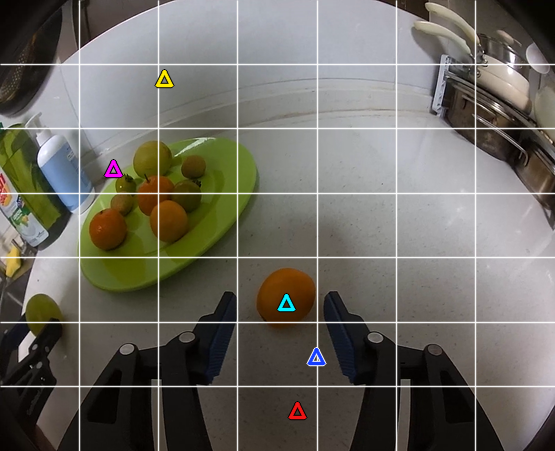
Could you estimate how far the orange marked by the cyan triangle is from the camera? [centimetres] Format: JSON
{"value_cm": 10.9}
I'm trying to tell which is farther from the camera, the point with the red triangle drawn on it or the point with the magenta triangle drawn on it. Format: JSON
{"value": "point with the magenta triangle drawn on it"}
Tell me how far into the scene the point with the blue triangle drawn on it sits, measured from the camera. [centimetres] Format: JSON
{"value_cm": 11.1}
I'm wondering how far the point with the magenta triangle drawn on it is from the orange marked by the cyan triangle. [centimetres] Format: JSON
{"value_cm": 36.8}
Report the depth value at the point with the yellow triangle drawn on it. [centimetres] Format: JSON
{"value_cm": 21.4}
